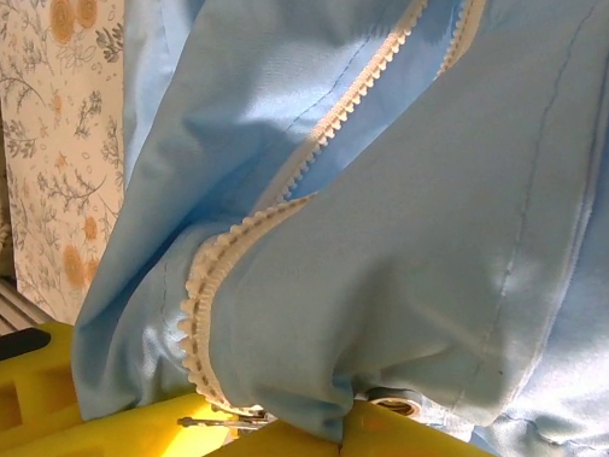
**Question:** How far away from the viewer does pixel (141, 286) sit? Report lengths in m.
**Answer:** Its depth is about 0.104 m.

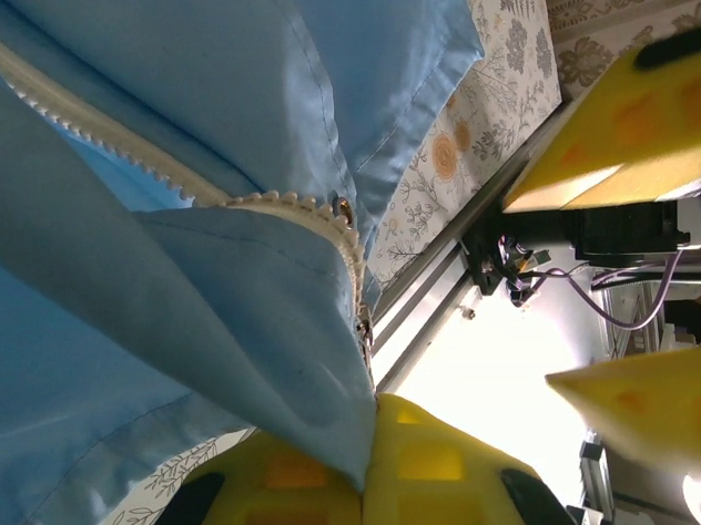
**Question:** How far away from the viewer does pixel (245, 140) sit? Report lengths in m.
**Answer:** Its depth is about 0.100 m.

